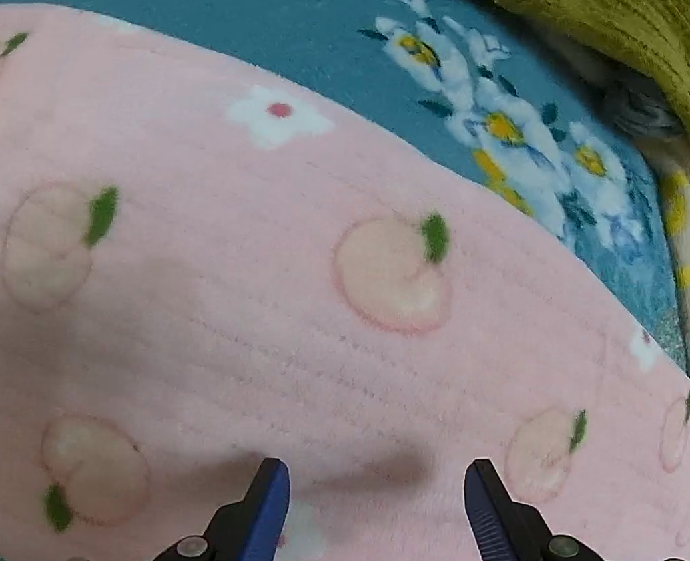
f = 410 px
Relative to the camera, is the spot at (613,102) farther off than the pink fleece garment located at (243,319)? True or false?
true
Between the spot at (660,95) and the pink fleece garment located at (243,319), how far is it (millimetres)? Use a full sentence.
The spot at (660,95) lies at a distance from the pink fleece garment located at (243,319) of about 301 millimetres.
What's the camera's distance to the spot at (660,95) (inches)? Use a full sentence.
The spot at (660,95) sits 8.0 inches from the camera.
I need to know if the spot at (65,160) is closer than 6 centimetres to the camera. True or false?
false
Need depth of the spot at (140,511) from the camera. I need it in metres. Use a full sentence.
The distance from the camera to the spot at (140,511) is 0.121 metres.
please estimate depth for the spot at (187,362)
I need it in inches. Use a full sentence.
Along the camera's viewing axis, the spot at (187,362) is 5.4 inches out.
